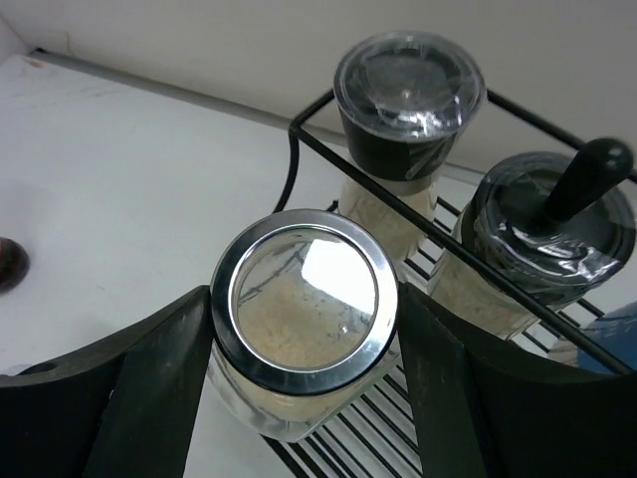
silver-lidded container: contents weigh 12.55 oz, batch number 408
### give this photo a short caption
a robot gripper at work beside a black wire rack of jars on a white surface.

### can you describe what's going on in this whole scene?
two dark gripper fingers are closed around a clear container next to a black wire rack on a white surface. a couple of containers with black tops and clear covers sit in the rack. there's also a dark round thing at the left edge and a bit of something blue on the right.

### For the log: distance between the black-topped grinder at [552, 234] and the black-capped shaker at [408, 100]? A rough figure will do. Answer in a sentence.
The straight-line distance between the black-topped grinder at [552, 234] and the black-capped shaker at [408, 100] is 3 inches.

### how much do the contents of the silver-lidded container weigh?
the contents weigh 12.55 oz.

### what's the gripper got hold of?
it's holding a clear jar or bottle with a shiny silver-rimmed lid.

### How far back from the lens is the surface at [345, 441]? A rough figure will do. Answer in a sentence.
The surface at [345, 441] sits 14 inches from the camera.

